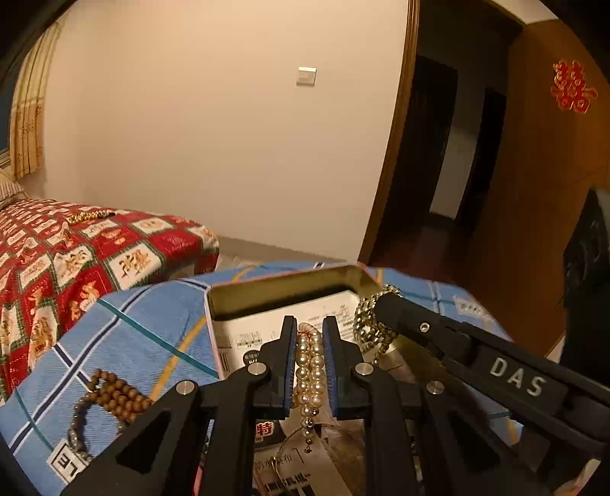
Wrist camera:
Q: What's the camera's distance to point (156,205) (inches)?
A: 50.0 inches
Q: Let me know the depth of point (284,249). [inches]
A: 53.4 inches
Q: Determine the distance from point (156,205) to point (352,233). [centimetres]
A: 124.8 centimetres
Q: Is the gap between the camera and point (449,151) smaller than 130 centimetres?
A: nope
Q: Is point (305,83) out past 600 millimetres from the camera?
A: yep
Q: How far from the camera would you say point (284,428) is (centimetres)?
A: 13.1 centimetres
